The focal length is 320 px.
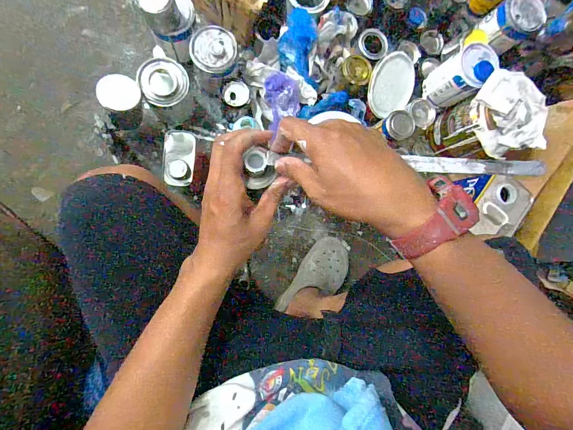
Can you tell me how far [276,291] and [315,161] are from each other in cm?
60.2

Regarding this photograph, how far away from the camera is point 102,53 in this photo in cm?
79.0

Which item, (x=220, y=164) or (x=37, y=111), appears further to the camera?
(x=37, y=111)

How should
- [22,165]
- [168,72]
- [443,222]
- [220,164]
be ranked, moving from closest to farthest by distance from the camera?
1. [443,222]
2. [220,164]
3. [168,72]
4. [22,165]

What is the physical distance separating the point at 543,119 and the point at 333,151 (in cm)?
71.9

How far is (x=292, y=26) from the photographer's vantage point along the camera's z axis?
2.331ft

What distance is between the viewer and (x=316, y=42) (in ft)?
2.348

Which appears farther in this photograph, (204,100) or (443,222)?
(204,100)

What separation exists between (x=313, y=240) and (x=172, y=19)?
0.608 metres

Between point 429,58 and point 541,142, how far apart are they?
0.332 metres

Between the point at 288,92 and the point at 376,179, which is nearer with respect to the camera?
the point at 376,179

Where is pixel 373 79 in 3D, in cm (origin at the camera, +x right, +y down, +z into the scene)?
(20.6, -32.3, 76.0)

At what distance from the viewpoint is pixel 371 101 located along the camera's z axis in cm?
78.3

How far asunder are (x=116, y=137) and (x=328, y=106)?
0.507 m

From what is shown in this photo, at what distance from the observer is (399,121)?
2.523ft

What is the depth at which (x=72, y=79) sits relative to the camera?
2.526 ft

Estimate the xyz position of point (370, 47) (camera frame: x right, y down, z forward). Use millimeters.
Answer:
(199, -398, 758)

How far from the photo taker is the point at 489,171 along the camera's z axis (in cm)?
32.8

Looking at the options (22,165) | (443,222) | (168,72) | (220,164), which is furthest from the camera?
(22,165)

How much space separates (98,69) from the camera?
781 mm

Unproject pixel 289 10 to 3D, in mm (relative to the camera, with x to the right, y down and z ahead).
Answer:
(8, -472, 739)

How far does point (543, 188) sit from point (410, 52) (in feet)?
1.517

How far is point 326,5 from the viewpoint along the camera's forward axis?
74.7 cm
